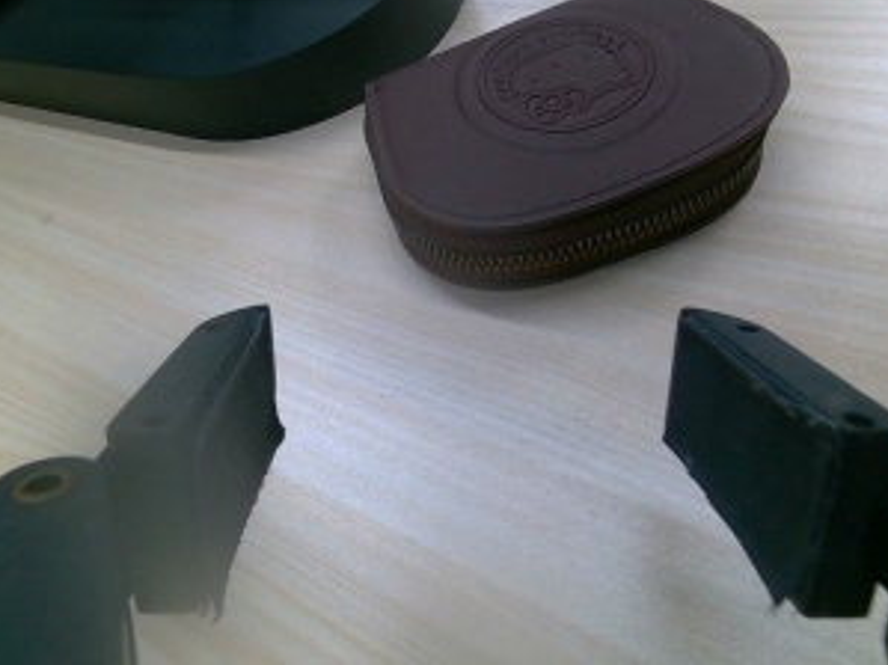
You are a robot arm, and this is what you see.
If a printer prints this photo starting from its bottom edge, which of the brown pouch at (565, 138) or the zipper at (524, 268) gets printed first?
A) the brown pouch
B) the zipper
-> B)
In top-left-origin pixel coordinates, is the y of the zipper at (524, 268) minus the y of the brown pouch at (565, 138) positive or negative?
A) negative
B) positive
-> B)
